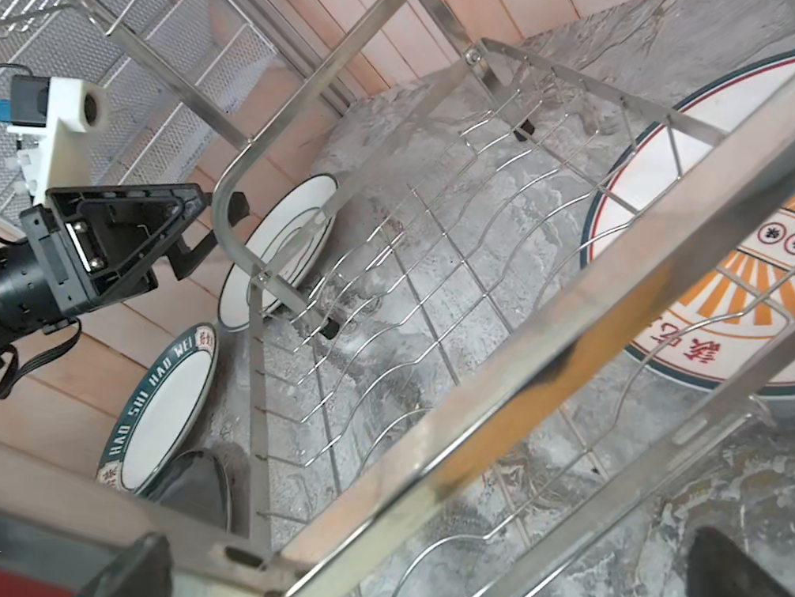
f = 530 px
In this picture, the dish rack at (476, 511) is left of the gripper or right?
Right, judging by the image.
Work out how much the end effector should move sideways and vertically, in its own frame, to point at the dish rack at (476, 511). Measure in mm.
The gripper should go 28 mm to the right and 144 mm down.
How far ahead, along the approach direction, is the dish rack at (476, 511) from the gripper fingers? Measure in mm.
126 mm or so.
